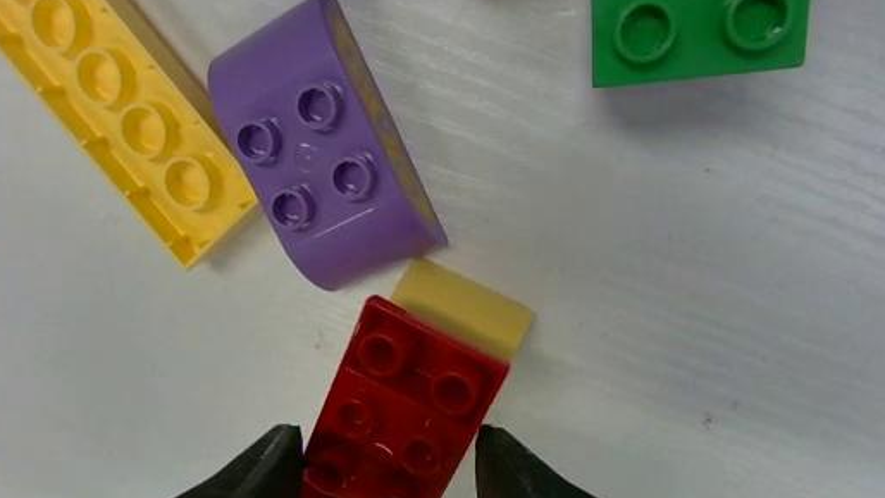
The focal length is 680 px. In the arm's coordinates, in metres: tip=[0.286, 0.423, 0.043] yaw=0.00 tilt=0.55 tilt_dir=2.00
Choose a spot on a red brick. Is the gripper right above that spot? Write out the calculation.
Red brick: at (396, 436)
Going straight down, the gripper lands at: (386, 442)
Gap right in the image ≈ 0.004 m
Gap up in the image ≈ 0.004 m
Image right, in the arm's axes = (cos(yaw), sin(yaw)) = (cos(0.00), sin(0.00)) = (1.000, 0.000)
Image up, in the arm's axes = (-sin(yaw), cos(yaw)) = (0.000, 1.000)
Move = gap right × image right + gap up × image up = 0.004 × (1.000, 0.000) + 0.004 × (0.000, 1.000) = (0.004, 0.004) m
New position = tip + move = (0.286, 0.423) + (0.004, 0.004) = (0.290, 0.427) m
Distance to move = √(0.004² + 0.004²) = 0.006 m
Lined up (within 0.02 m)? 0.006 < 0.02, so yes
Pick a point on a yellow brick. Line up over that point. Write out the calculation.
Yellow brick: at (465, 307)
Going straight down, the gripper lands at: (386, 442)
Gap right in the image ≈ 0.013 m
Gap up in the image ≈ 0.025 m
Image right, in the arm's axes = (cos(yaw), sin(yaw)) = (cos(0.00), sin(0.00)) = (1.000, 0.000)
Image up, in the arm's axes = (-sin(yaw), cos(yaw)) = (0.000, 1.000)
Move = gap right × image right + gap up × image up = 0.013 × (1.000, 0.000) + 0.025 × (0.000, 1.000) = (0.013, 0.025) m
New position = tip + move = (0.286, 0.423) + (0.013, 0.025) = (0.299, 0.448) m
Distance to move = √(0.013² + 0.025²) = 0.028 m
Lined up to begin with (within 0.02 m)? 0.028 ≥ 0.02, so no
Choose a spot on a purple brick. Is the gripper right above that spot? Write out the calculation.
Purple brick: at (324, 135)
Going straight down, the gripper lands at: (386, 442)
Gap right in the image ≈ -0.016 m
Gap up in the image ≈ 0.064 m
Image right, in the arm's axes = (cos(yaw), sin(yaw)) = (cos(0.00), sin(0.00)) = (1.000, 0.000)
Image up, in the arm's axes = (-sin(yaw), cos(yaw)) = (0.000, 1.000)
Move = gap right × image right + gap up × image up = -0.016 × (1.000, 0.000) + 0.064 × (0.000, 1.000) = (-0.016, 0.064) m
New position = tip + move = (0.286, 0.423) + (-0.016, 0.064) = (0.270, 0.487) m
Distance to move = √((-0.016)² + 0.064²) = 0.066 m
Lined up (within 0.02 m)? 0.066 ≥ 0.02, so no
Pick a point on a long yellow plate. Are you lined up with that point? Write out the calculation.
Long yellow plate: at (92, 83)
Going straight down, the gripper lands at: (386, 442)
Gap right in the image ≈ -0.078 m
Gap up in the image ≈ 0.075 m
Image right, in the arm's axes = (cos(yaw), sin(yaw)) = (cos(0.00), sin(0.00)) = (1.000, 0.000)
Image up, in the arm's axes = (-sin(yaw), cos(yaw)) = (0.000, 1.000)
Move = gap right × image right + gap up × image up = -0.078 × (1.000, 0.000) + 0.075 × (0.000, 1.000) = (-0.078, 0.075) m
New position = tip + move = (0.286, 0.423) + (-0.078, 0.075) = (0.208, 0.498) m
Distance to move = √((-0.078)² + 0.075²) = 0.108 m
Lined up (within 0.02 m)? 0.108 ≥ 0.02, so no
